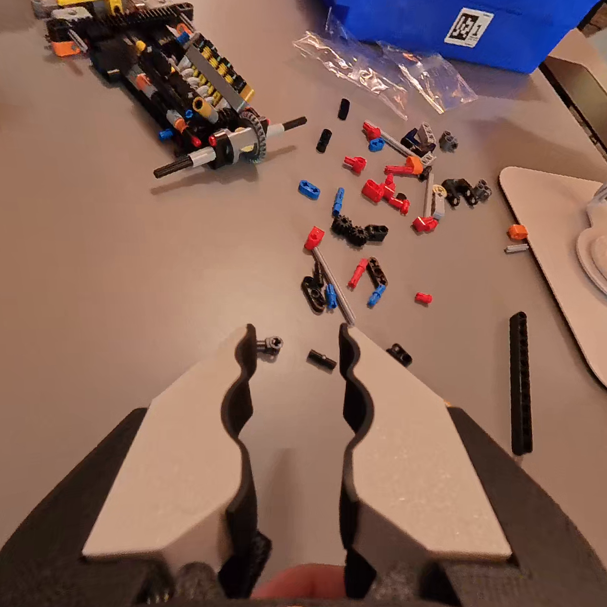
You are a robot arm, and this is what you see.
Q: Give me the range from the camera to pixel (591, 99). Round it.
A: 0.55 metres.
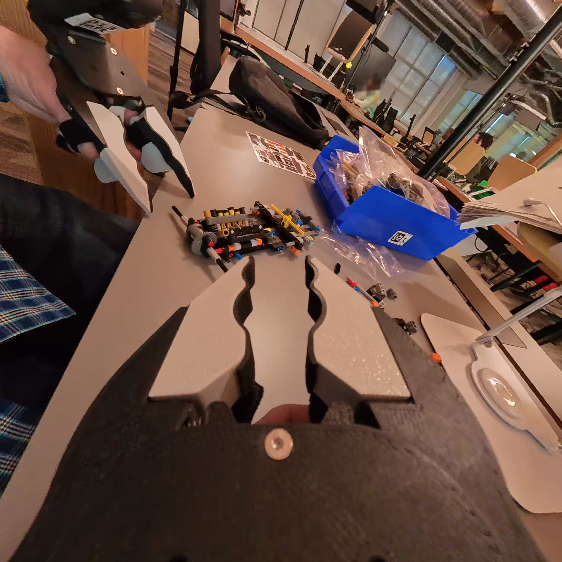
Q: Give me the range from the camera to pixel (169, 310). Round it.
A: 0.20 metres.
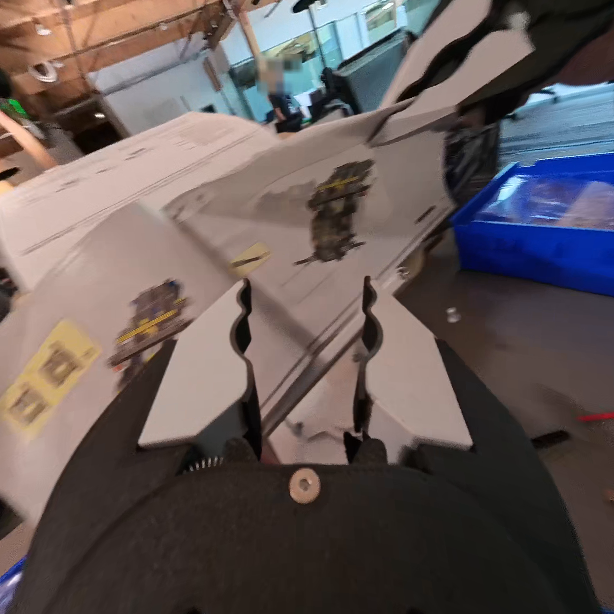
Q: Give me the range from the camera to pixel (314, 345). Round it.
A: 0.22 metres.
